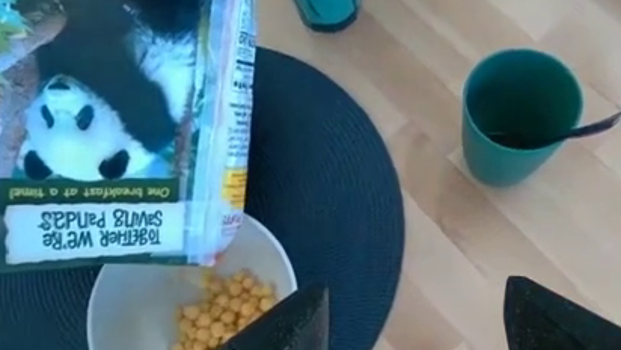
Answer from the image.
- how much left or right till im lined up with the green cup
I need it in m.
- Right by 0.11 m
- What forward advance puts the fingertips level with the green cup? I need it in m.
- 0.29 m
